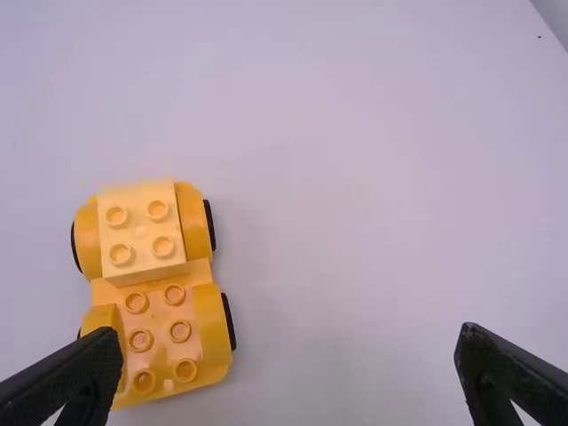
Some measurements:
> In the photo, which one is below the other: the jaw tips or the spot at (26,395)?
The spot at (26,395) appears below the jaw tips in the photo.
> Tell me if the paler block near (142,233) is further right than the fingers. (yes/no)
no
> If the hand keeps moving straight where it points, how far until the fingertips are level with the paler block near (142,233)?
Around 5.2 cm to go.
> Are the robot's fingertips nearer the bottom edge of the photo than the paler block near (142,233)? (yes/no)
Yes.
